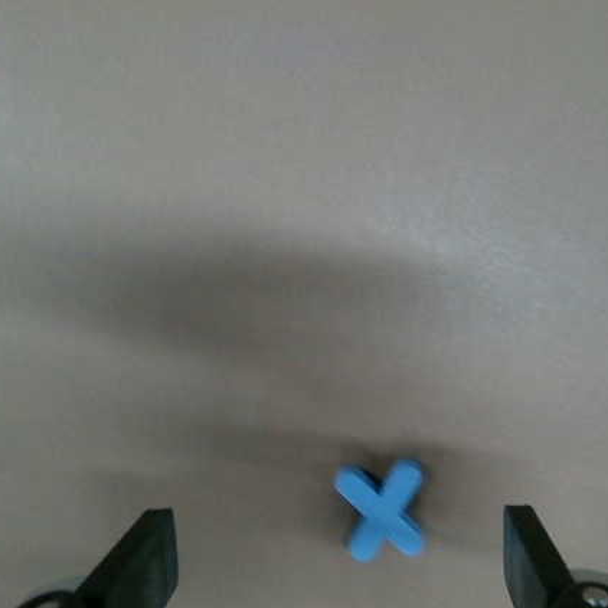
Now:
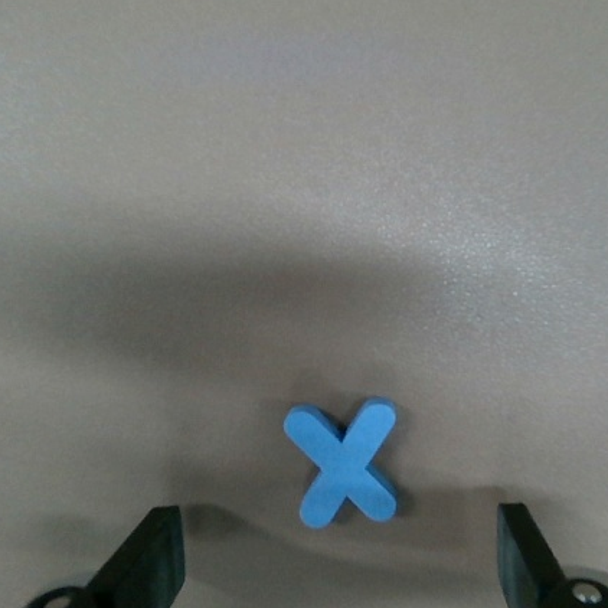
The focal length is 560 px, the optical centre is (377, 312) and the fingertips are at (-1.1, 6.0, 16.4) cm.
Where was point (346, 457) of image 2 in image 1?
[383, 506]
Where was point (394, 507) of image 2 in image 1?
[422, 544]
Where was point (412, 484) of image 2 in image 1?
[437, 524]
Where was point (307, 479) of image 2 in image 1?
[352, 522]
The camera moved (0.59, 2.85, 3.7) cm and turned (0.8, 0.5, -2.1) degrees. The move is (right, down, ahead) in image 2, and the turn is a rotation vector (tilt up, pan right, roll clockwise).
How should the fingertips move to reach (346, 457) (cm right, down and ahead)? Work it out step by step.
Match in image 1: (383, 506)
Lens distortion: small
With the camera's turn undone = (383, 506) rotated by (-0.8, -0.5, 2.1) degrees = (371, 515)
Parallax in y = 515 - 457 = 58 px
Pixels from centre = 515 - 312 = 203 px
Depth = (focal length * move down - pixels from centre * move ahead) / parallax = (560 * 2.85 - 203 * 3.7) / 58 = (1596 - 751.1) / 58 = 844.9 / 58 = 14.6 cm
Right of the camera = (x - centre x) * depth / focal length = (346 - 377) * 14.6 / 560 = -0.8 cm
Down from the camera = (y - centre y) * depth / focal length = (457 - 312) * 14.6 / 560 = 3.8 cm
Offset = (right, down, depth) - fingertips = (-0.8, 3.8, 14.6) - (-1.1, 6.0, 16.4) = (0.3, -2.2, -1.8) cm
Would closing now pinch that exact spot? no
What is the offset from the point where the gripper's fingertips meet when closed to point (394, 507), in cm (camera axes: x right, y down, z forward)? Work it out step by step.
Match in image 1: (422, 544)
Lens distortion: small
With the camera's turn undone = (422, 544) rotated by (-0.8, -0.5, 2.1) degrees = (409, 554)
Parallax in y = 554 - 507 = 47 px
Pixels from centre = 554 - 312 = 242 px
Depth = (focal length * move down - pixels from centre * move ahead) / parallax = (560 * 2.85 - 242 * 3.7) / 47 = (1596 - 895.4) / 47 = 700.6 / 47 = 14.9 cm
Right of the camera = (x - centre x) * depth / focal length = (394 - 377) * 14.9 / 560 = 0.5 cm
Down from the camera = (y - centre y) * depth / focal length = (507 - 312) * 14.9 / 560 = 5.2 cm
Offset = (right, down, depth) - fingertips = (0.5, 5.2, 14.9) - (-1.1, 6.0, 16.4) = (1.6, -0.8, -1.5) cm
Would closing now pinch that exact spot? yes
